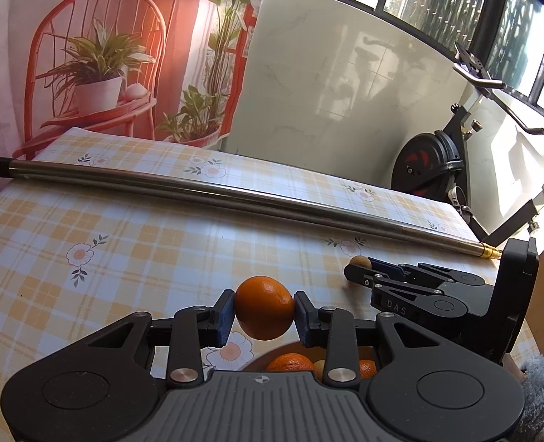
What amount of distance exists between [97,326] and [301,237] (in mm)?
249

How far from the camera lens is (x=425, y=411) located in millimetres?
40

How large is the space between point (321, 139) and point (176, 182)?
1264 millimetres

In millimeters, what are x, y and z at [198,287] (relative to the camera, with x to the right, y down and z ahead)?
(-68, 61, 238)

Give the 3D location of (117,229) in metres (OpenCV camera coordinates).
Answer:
(-0.169, 0.008, 0.260)

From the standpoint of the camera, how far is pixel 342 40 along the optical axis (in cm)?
108.6

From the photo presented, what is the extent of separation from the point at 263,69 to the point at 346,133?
582 millimetres

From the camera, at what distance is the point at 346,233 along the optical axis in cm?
36.4

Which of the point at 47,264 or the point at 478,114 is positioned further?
the point at 478,114

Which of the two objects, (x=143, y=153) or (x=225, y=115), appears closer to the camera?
(x=143, y=153)

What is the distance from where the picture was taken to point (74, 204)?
0.871 feet

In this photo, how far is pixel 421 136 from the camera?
121.3 centimetres

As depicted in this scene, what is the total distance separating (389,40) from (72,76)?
139.6 centimetres

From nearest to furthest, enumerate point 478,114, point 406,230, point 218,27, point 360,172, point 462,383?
point 462,383, point 406,230, point 218,27, point 478,114, point 360,172

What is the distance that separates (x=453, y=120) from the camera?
0.990 metres

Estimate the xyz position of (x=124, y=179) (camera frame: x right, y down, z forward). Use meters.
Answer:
(-0.182, -0.054, 0.294)

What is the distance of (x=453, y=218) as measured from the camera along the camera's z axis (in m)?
0.531

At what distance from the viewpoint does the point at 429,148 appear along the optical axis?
1.132 metres

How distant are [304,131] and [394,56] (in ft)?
2.231

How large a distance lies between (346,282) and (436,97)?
154.6cm

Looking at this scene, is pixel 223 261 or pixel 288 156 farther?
pixel 288 156

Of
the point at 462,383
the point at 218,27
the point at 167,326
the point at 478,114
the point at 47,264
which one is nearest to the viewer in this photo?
the point at 462,383

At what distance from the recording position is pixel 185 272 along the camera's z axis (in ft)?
0.809
